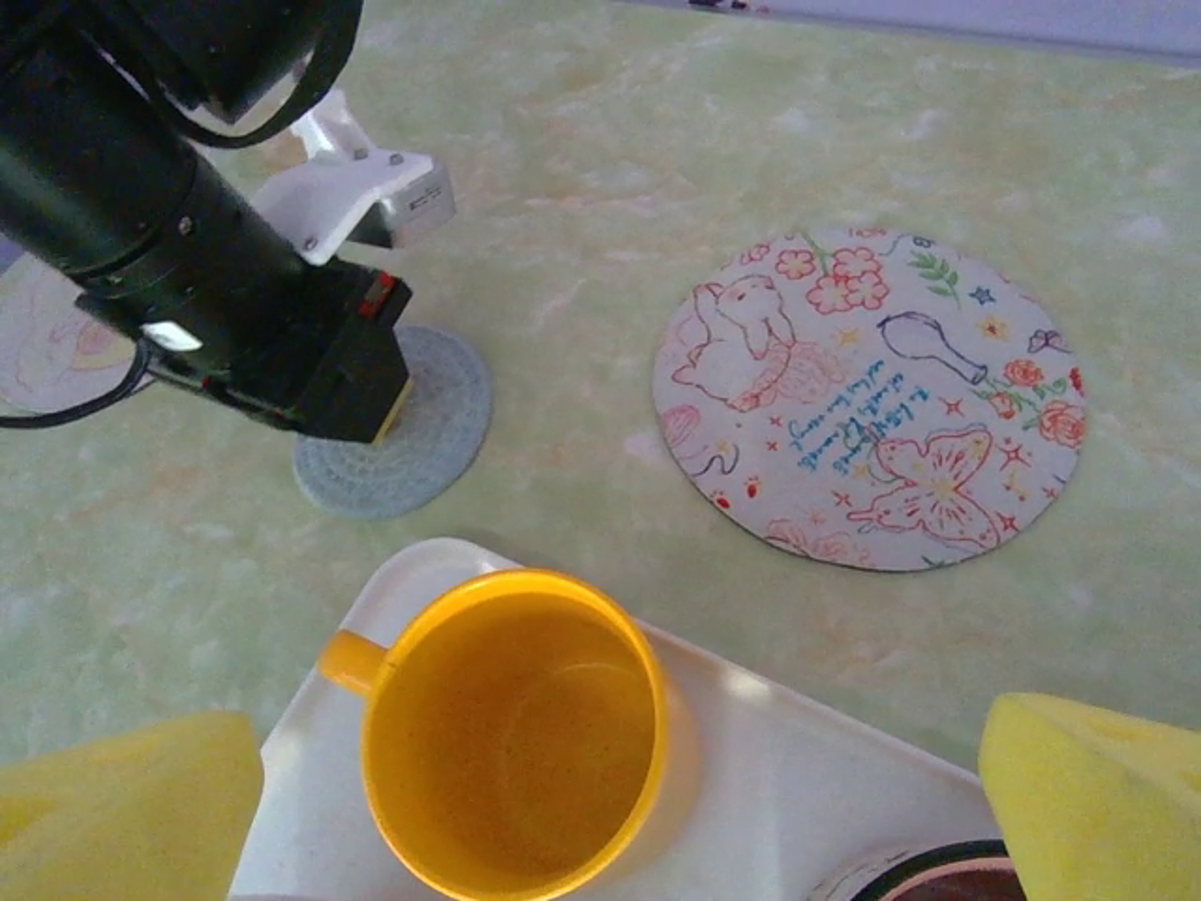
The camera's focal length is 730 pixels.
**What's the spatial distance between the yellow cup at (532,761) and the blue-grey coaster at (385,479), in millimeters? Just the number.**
150

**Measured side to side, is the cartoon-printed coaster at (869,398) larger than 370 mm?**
nope

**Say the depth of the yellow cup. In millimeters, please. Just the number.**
265

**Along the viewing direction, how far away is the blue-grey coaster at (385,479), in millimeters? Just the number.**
347

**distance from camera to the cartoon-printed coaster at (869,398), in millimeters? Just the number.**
317

